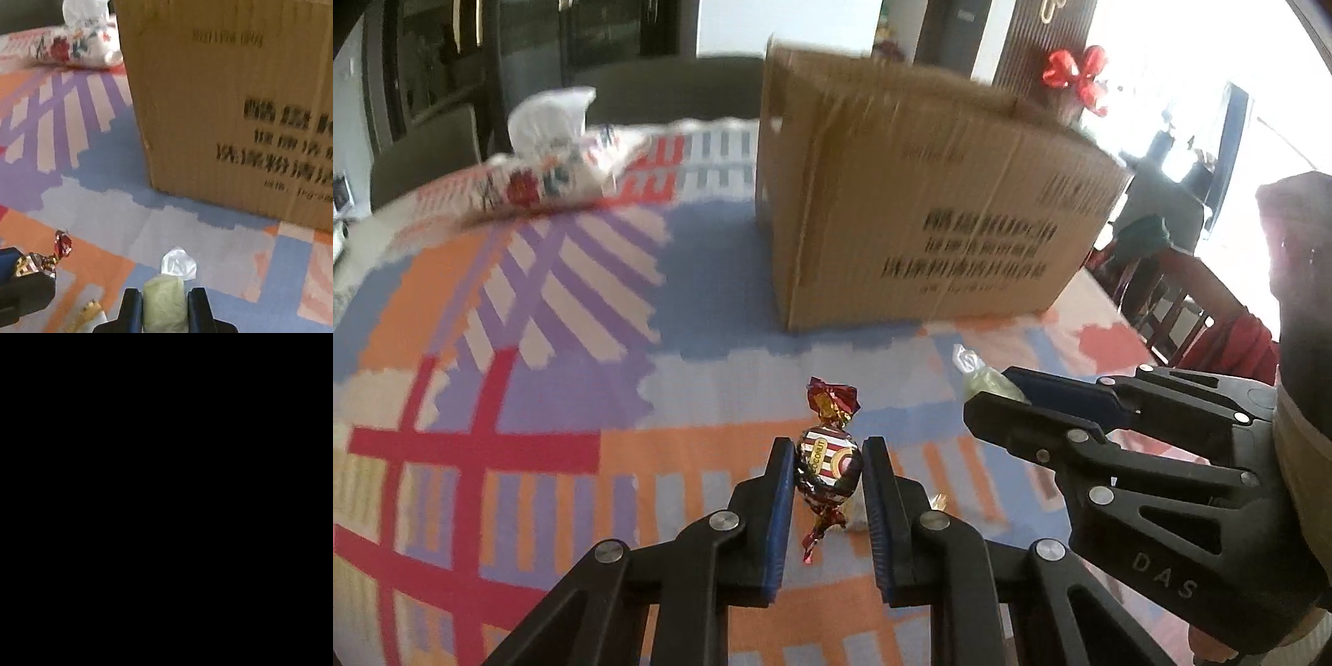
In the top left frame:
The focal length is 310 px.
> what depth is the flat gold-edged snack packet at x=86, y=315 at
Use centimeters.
About 16.0 cm.
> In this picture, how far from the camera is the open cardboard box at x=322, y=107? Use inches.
About 5.3 in.
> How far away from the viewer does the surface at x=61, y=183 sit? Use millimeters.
About 258 mm.
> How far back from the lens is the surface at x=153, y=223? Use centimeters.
About 21.5 cm.
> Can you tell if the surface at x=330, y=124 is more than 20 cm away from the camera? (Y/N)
N.
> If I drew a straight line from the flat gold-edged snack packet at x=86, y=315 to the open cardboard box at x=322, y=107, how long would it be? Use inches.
About 6.6 in.
